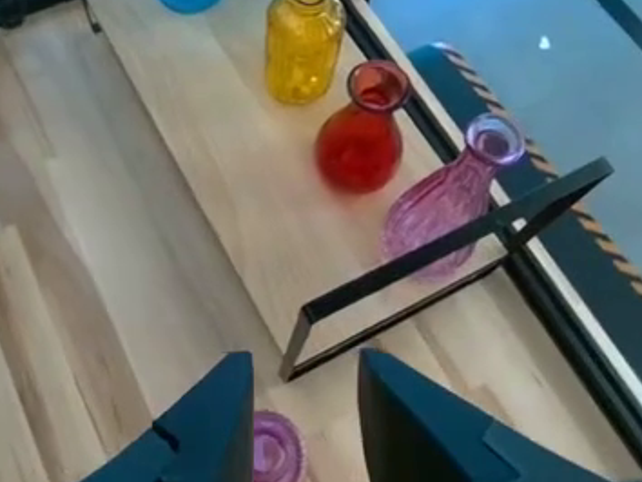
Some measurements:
<question>Looking at the image, how far left or right of the fingertips is the red vase located at (358, 140), in inches?</question>
<answer>2.6 in right, approximately.</answer>
<question>To aim straight at the yellow vase located at (305, 11), how far up or down in the gripper's frame should the gripper travel, in inches?</question>
<answer>Shift 3.3 in up to line up.</answer>
<question>What's the depth of the yellow vase located at (305, 11) in this frame, in inches?</question>
<answer>Roughly 17.0 in.</answer>
